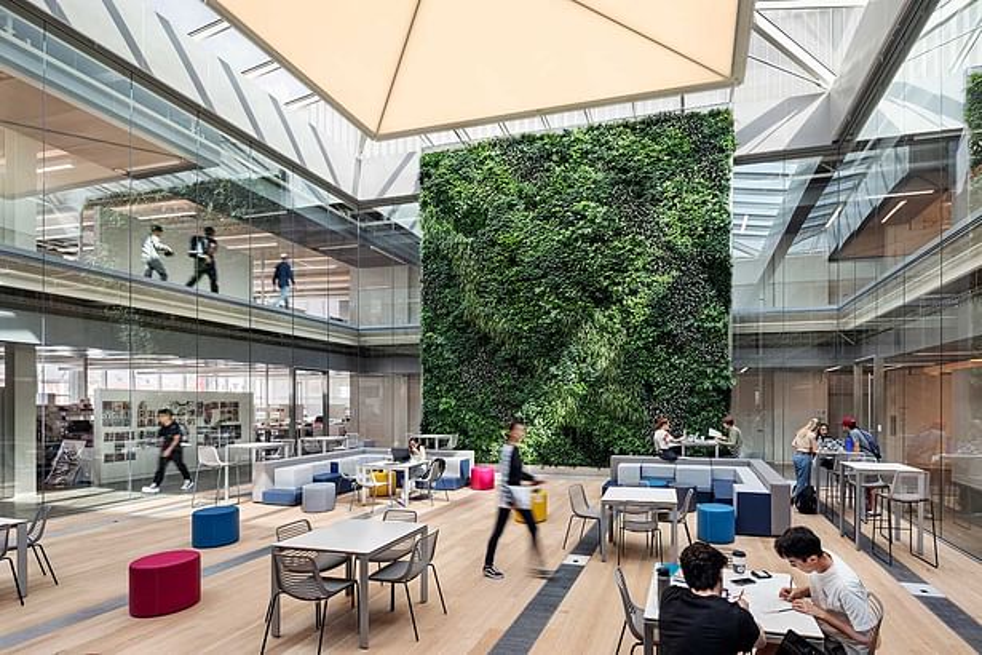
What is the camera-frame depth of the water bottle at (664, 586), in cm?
500.4
